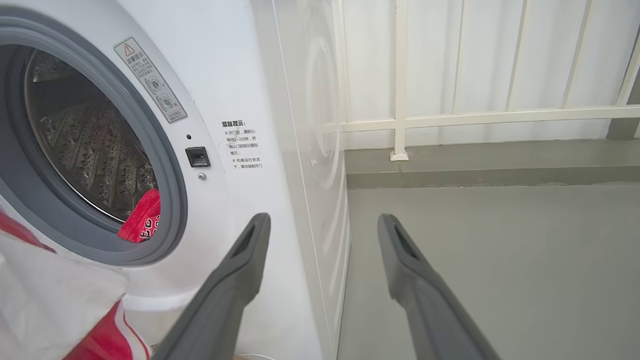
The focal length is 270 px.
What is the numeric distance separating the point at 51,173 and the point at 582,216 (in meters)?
1.357

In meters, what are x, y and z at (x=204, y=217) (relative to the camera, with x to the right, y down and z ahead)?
(-0.143, 0.045, 0.327)

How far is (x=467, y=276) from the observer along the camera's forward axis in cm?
69.0

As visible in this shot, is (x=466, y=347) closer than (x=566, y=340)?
Yes

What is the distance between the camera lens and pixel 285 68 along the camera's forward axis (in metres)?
0.267

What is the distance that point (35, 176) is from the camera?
0.414 meters

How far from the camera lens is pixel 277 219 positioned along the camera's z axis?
28.4 cm

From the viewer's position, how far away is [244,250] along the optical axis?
0.089m

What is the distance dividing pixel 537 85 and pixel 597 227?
58.3cm

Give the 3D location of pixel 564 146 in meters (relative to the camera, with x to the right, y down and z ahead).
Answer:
(1.031, -0.143, 1.146)

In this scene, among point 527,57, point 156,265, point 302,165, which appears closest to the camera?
point 302,165

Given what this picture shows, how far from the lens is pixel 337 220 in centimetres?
57.6

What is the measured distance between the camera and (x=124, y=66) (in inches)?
10.14

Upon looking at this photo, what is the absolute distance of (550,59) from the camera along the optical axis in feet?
3.372

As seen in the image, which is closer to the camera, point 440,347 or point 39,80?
point 440,347

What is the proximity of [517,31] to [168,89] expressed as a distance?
4.129 feet

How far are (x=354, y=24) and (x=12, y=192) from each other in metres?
1.163

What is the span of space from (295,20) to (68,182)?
488mm

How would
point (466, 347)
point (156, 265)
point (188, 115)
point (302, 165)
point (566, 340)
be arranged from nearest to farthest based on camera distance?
1. point (466, 347)
2. point (188, 115)
3. point (302, 165)
4. point (156, 265)
5. point (566, 340)

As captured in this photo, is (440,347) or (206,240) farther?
(206,240)

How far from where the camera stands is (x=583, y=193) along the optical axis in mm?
943

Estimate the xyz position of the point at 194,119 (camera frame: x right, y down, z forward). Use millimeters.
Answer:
(-124, -59, 269)

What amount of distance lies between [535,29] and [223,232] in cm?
128.3
